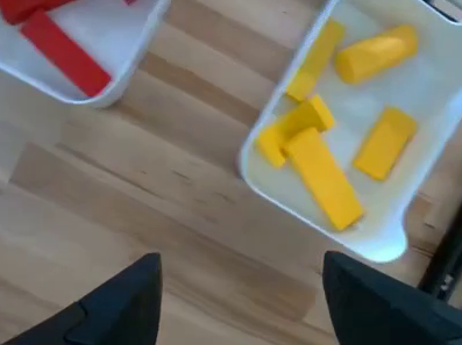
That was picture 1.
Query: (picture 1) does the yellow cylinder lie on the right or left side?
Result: right
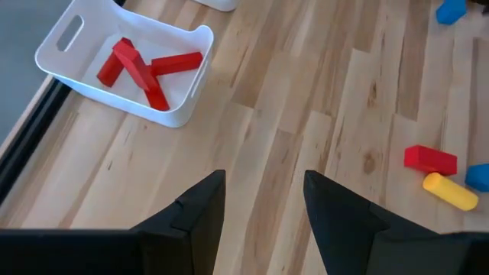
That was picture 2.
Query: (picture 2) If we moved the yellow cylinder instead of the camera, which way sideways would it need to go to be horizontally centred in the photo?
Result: left
